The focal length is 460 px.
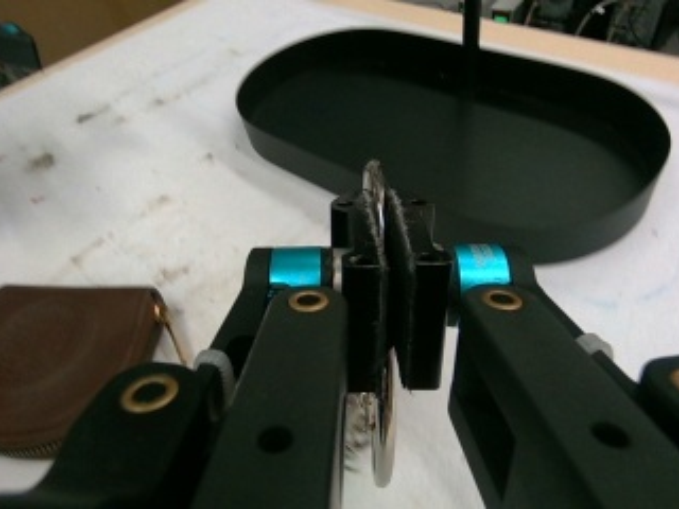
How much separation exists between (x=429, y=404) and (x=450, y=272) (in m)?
0.131

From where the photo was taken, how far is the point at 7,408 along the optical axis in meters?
0.204

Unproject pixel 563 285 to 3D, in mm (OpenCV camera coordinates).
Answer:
(111, 15, 227)

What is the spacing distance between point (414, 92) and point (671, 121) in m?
0.174

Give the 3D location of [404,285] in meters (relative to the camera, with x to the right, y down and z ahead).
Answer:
(0.012, 0.006, 0.089)

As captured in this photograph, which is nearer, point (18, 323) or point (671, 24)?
point (18, 323)

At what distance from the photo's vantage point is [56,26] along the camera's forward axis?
153.2 cm

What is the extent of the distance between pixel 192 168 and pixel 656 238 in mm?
301

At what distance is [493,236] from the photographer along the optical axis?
0.228 metres

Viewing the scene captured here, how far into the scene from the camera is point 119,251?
299 mm

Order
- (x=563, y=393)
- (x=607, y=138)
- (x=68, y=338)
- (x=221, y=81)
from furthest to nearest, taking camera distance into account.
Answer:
1. (x=221, y=81)
2. (x=607, y=138)
3. (x=68, y=338)
4. (x=563, y=393)

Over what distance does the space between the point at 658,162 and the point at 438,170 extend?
119 millimetres

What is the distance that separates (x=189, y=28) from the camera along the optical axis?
53.7 cm

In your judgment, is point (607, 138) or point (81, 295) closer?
point (81, 295)

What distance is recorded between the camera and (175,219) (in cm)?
31.1

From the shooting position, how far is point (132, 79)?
1.539 ft

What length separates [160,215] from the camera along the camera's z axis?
1.037 feet

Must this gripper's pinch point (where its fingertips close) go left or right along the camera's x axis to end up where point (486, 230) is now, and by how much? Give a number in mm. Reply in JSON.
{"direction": "right", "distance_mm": 63}

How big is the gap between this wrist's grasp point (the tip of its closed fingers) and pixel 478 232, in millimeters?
134

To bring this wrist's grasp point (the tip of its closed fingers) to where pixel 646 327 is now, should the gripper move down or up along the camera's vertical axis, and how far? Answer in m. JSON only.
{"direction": "down", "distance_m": 0.026}

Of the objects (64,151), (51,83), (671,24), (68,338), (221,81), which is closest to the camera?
(68,338)

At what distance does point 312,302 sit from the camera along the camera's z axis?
7.8 centimetres

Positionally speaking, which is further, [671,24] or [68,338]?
[671,24]

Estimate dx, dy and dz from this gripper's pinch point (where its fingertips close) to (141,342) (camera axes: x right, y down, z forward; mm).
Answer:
(-105, 36, 109)

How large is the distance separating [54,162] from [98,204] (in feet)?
0.305

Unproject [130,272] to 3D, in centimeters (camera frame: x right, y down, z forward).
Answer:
(-12.9, 1.1, 28.5)
